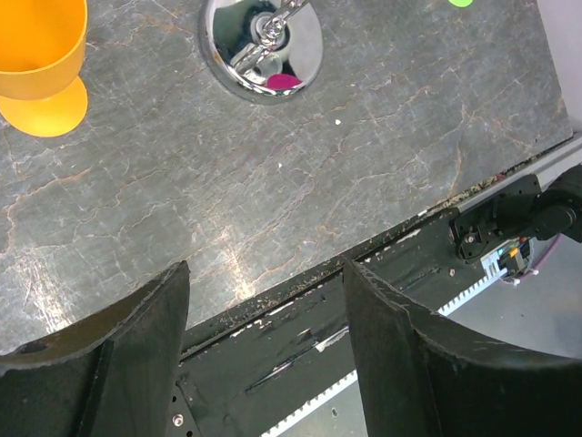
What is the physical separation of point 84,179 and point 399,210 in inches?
14.80

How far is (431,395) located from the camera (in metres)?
0.070

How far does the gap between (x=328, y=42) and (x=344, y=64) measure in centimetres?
3.3

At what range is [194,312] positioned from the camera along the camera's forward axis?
1.311ft

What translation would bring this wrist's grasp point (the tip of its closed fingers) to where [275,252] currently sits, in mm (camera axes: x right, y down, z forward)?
(-8, 19, 295)

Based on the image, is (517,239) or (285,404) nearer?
(285,404)

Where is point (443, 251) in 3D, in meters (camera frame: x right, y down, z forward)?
(0.209, 0.046, 0.553)

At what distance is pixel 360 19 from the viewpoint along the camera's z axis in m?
0.512

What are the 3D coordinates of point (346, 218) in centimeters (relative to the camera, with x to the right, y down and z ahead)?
(6.7, -0.1, 48.8)

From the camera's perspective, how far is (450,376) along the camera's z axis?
0.063 m

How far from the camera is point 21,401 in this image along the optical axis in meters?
0.048

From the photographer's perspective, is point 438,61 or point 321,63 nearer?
point 321,63

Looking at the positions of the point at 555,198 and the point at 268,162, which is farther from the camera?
the point at 555,198

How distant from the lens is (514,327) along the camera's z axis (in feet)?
2.003

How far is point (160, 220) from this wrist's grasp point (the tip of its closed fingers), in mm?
270

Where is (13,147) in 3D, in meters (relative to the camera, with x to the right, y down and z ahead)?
(-0.246, -0.063, 0.335)

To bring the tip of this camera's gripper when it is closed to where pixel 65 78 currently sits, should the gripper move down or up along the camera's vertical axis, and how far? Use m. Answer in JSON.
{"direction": "up", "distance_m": 0.107}

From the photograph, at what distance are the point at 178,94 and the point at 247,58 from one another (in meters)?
0.083

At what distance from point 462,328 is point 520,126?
66.7 cm

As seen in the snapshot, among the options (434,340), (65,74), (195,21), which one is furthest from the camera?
(195,21)

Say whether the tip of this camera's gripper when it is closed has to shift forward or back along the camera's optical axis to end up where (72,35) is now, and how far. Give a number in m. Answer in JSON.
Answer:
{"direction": "forward", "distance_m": 0.099}

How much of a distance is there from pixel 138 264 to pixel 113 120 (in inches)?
5.59

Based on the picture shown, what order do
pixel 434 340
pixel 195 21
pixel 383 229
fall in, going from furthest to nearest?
pixel 383 229 → pixel 195 21 → pixel 434 340

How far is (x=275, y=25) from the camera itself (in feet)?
1.399

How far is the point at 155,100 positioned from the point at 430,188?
0.374 metres

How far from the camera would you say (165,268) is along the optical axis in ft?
1.277

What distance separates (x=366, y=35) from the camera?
1.690 feet
